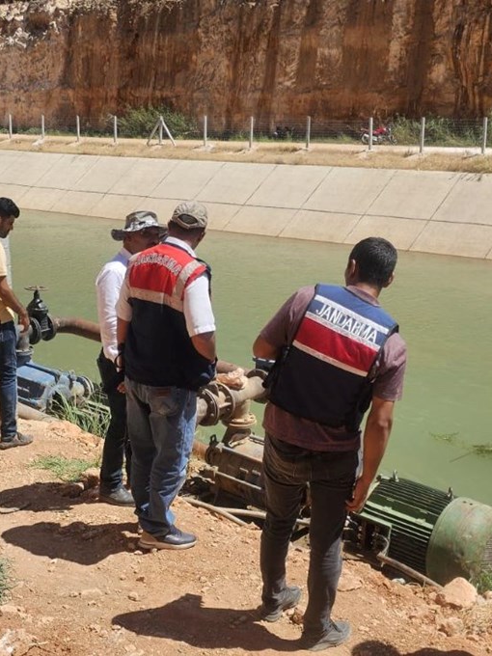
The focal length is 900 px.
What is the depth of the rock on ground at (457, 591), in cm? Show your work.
Endpoints: (436, 596), (478, 596)
Physical span ≈ 23.6 cm
Span in pixels = 478 - 436 = 42 px
Depth = focal length × physical span / span in pixels = 900 × 23.6 / 42 = 505.7 cm
